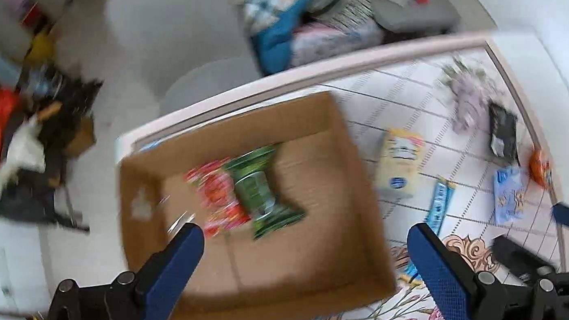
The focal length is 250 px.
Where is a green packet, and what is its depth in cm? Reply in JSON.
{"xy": [269, 215], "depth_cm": 31.0}
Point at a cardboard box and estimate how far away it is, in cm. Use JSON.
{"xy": [328, 263], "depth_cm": 32.2}
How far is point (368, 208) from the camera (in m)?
0.28
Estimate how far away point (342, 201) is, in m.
0.35
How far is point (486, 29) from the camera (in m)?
0.68
